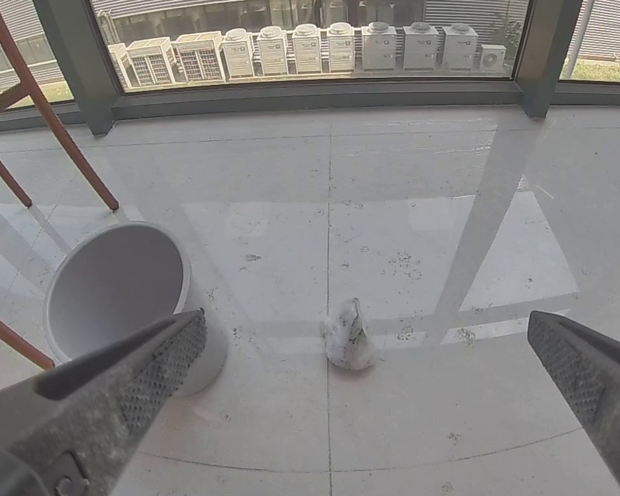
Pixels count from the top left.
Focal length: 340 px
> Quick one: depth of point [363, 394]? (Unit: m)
The depth is 0.571 metres.
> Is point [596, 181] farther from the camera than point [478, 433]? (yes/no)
Yes
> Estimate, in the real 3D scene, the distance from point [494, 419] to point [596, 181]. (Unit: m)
About 0.665 metres apart.
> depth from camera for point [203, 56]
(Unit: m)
It's 0.956 metres away.
